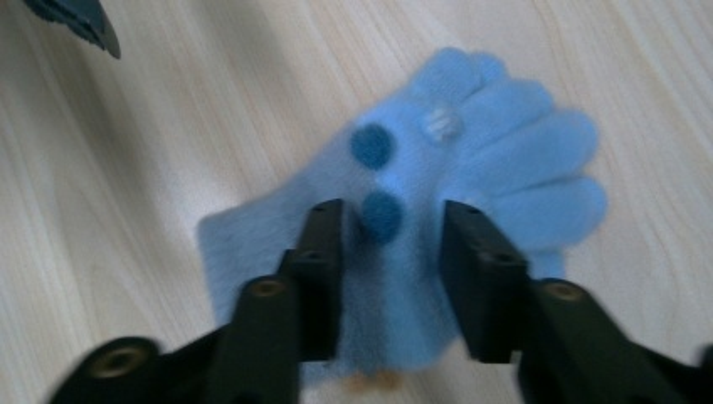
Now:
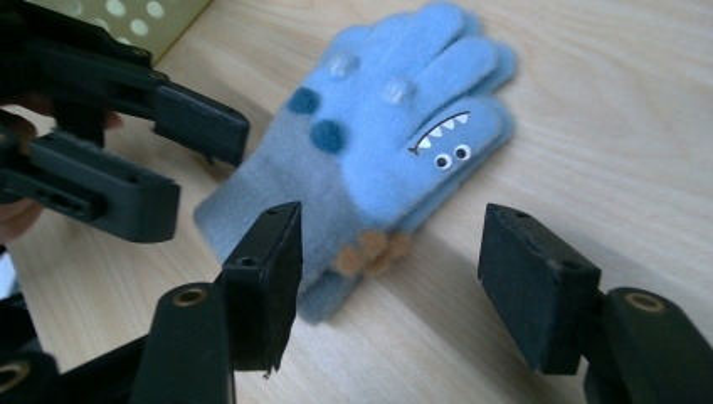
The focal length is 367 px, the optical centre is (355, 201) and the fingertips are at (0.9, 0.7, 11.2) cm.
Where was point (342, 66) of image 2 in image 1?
[444, 131]
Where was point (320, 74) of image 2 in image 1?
[409, 115]
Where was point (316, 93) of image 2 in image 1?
[393, 141]
